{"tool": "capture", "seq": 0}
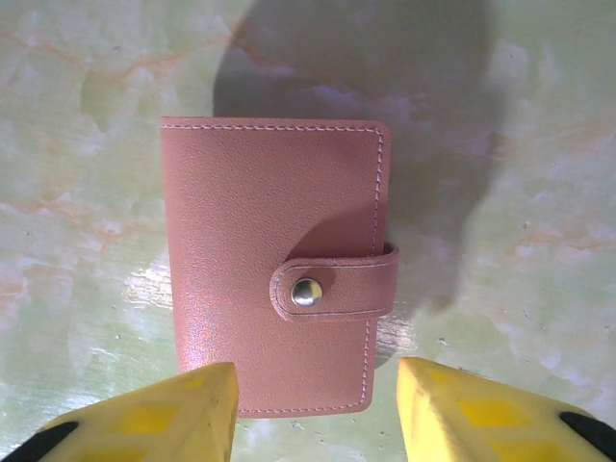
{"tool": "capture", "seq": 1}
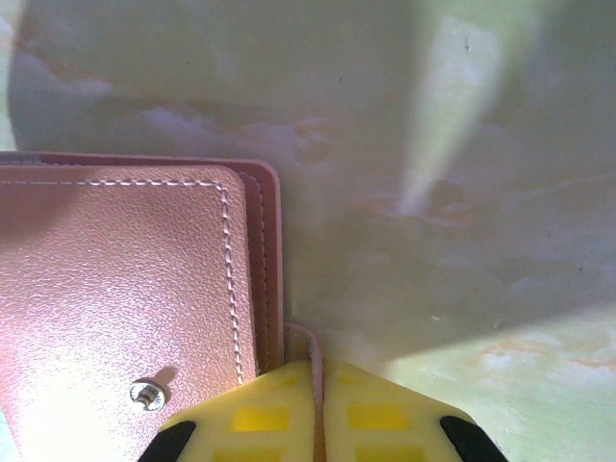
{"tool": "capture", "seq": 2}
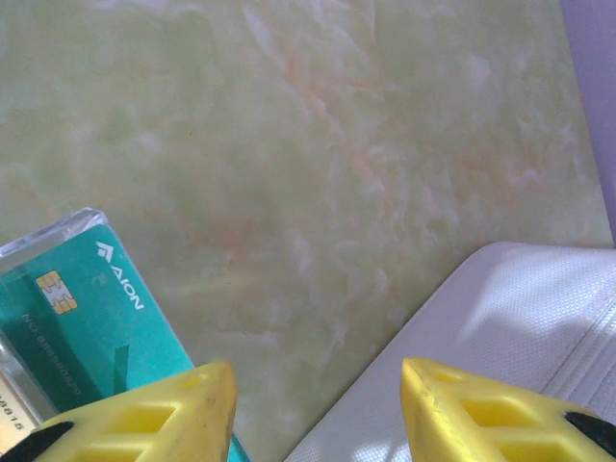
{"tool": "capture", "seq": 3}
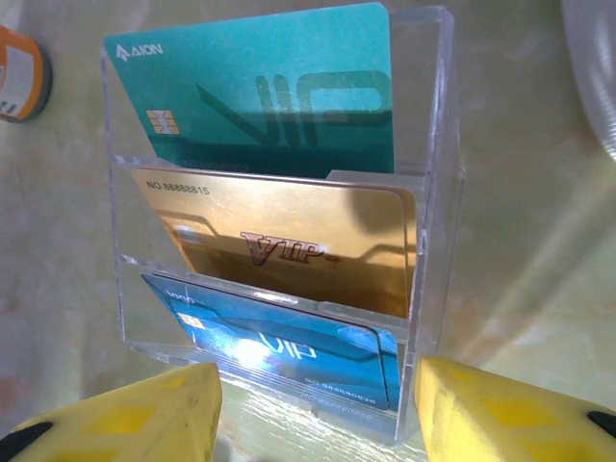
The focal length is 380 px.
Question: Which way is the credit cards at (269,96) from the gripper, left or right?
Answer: left

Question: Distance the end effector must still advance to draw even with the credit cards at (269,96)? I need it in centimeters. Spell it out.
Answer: four centimetres

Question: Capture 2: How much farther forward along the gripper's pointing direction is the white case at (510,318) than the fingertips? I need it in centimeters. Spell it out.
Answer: six centimetres

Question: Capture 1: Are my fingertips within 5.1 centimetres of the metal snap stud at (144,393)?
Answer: yes

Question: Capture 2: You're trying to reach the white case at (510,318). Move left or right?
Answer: right

